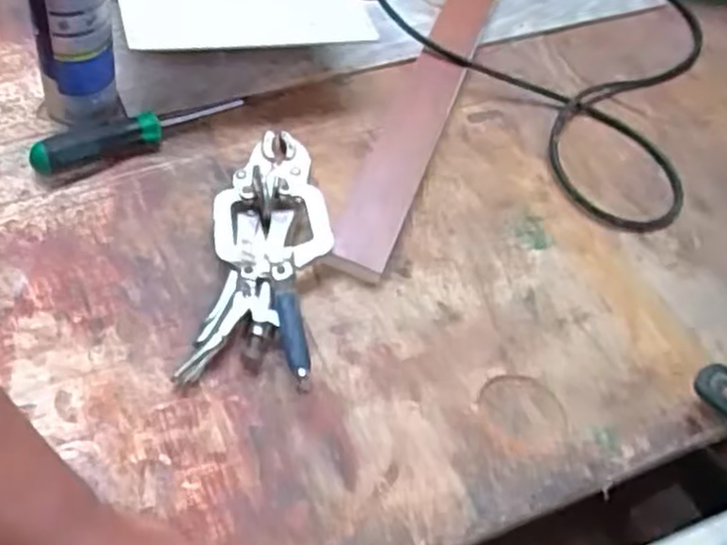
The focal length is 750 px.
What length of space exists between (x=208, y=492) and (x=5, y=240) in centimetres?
25.3

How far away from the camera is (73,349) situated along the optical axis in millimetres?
512

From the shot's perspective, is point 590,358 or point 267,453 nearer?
point 267,453

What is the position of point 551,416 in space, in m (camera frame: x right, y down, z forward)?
(0.124, 0.098, 0.572)

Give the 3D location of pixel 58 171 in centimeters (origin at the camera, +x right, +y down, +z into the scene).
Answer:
(-25.6, -8.4, 58.7)

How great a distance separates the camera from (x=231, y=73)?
689 millimetres

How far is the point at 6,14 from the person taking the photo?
2.221ft

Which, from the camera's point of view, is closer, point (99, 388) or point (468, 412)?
point (99, 388)

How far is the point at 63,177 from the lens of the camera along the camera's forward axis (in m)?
0.59

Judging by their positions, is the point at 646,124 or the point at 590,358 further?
the point at 646,124

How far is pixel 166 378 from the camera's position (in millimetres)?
516

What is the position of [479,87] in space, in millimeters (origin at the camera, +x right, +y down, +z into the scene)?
(107, -181, 748)

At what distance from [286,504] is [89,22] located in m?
0.38

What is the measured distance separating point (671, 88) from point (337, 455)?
0.51m

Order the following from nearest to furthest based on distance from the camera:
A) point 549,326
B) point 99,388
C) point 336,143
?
point 99,388 < point 549,326 < point 336,143

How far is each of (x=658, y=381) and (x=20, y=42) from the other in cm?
61.9

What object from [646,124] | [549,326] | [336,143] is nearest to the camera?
[549,326]

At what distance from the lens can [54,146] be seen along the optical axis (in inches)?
22.47

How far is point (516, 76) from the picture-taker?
767 mm

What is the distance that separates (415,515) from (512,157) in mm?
337

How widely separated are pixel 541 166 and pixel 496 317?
16.8 cm

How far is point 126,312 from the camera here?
21.21 inches

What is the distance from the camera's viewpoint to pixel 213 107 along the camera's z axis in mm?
657
